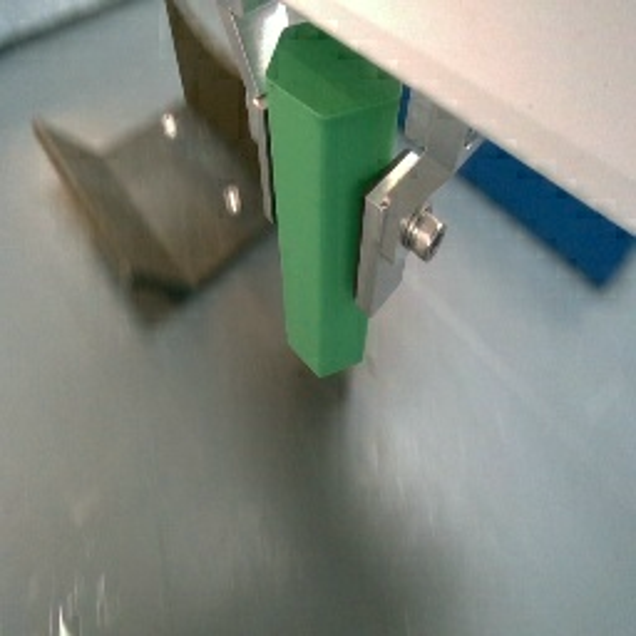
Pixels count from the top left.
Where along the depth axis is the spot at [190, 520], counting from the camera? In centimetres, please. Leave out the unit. 17.1
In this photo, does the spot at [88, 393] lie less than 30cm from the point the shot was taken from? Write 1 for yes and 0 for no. 1
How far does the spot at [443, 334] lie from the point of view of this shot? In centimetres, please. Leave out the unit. 21.4
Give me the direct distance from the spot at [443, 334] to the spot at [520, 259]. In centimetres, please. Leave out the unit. 7.0
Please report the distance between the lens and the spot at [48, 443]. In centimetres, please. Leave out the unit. 18.5
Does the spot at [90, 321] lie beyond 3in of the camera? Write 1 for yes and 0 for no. 1
